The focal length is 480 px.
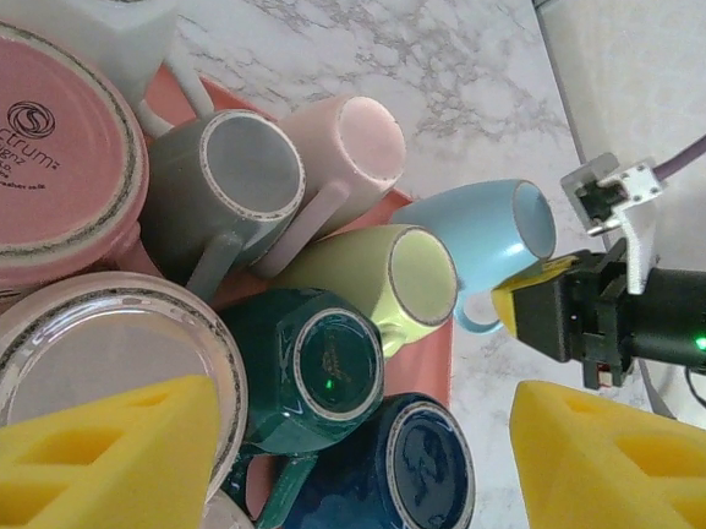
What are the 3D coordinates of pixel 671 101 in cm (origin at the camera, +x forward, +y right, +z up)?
(68.6, 47.0, 24.1)

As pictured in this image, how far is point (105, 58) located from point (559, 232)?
0.572 meters

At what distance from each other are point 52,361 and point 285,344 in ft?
0.265

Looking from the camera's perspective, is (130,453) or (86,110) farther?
(86,110)

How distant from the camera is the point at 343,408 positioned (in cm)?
19.8

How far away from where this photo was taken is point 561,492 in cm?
7.4

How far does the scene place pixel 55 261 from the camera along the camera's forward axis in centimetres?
14.1

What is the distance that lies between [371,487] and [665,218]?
693 mm

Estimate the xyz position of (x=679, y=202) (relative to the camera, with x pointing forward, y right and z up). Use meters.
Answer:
(0.695, 0.486, 0.092)

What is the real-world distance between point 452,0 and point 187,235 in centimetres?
52.0

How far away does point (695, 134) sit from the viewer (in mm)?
670

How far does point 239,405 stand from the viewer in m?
0.168

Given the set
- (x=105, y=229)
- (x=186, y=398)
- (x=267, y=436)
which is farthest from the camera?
(x=267, y=436)

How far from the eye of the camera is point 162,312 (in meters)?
0.156

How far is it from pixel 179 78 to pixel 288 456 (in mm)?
183

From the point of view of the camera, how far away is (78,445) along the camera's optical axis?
73 millimetres

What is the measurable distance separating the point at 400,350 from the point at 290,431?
19.7 centimetres

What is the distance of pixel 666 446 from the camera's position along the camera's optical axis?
0.069 meters

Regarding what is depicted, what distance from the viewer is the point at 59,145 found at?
14.9cm

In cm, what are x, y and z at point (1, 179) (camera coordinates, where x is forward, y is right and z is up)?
(13.7, -10.1, 2.4)

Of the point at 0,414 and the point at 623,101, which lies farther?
the point at 623,101

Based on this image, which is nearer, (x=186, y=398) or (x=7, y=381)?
(x=186, y=398)

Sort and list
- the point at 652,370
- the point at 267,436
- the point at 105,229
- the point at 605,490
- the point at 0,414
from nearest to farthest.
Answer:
the point at 605,490 < the point at 0,414 < the point at 105,229 < the point at 267,436 < the point at 652,370
